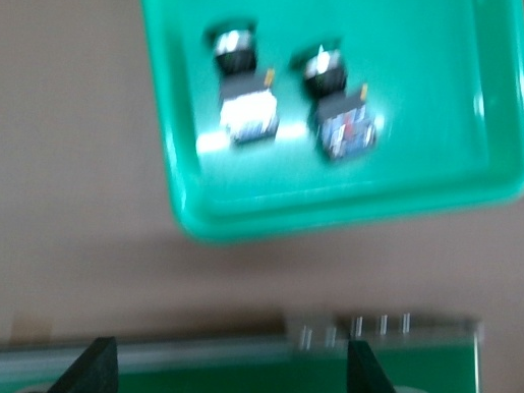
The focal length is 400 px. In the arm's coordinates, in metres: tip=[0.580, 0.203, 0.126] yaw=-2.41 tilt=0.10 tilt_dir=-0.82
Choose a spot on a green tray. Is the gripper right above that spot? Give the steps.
Green tray: at (432, 32)
Spot straight below the gripper: (246, 285)
Error right in the image ≈ 0.139 m
Error up in the image ≈ 0.186 m
Image right, in the arm's axes = (cos(yaw), sin(yaw)) = (cos(-2.41), sin(-2.41)) = (-0.744, -0.668)
Image up, in the arm's axes = (-sin(yaw), cos(yaw)) = (0.668, -0.744)
Move = error right × image right + error up × image up = 0.139 × (-0.744, -0.668) + 0.186 × (0.668, -0.744) = (0.021, -0.231) m
New position = tip + move = (0.580, 0.203) + (0.021, -0.231) = (0.601, -0.028) m
Length of the move = √(0.021² + (-0.231)²) = 0.232 m
Lined up (within 0.02 m)? 0.232 ≥ 0.02, so no
